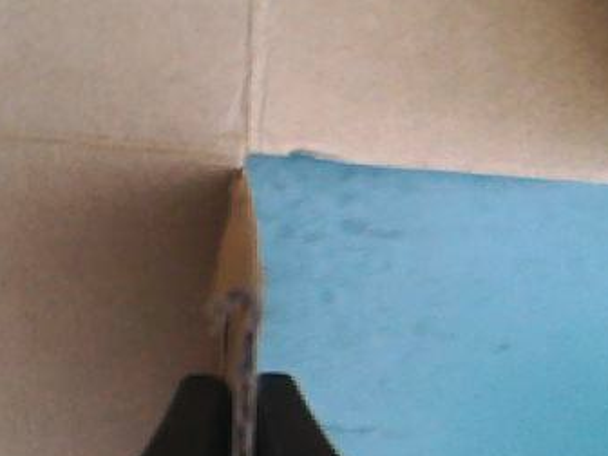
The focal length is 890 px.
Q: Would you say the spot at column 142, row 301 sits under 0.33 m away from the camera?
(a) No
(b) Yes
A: b
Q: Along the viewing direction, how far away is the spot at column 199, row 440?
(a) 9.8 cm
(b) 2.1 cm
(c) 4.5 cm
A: a
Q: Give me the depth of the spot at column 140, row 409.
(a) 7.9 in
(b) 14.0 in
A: a
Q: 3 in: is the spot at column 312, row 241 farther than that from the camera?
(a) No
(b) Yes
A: b
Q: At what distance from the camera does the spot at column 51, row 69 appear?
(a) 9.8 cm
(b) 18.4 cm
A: b
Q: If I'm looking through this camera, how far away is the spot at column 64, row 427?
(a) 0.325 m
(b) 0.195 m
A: b
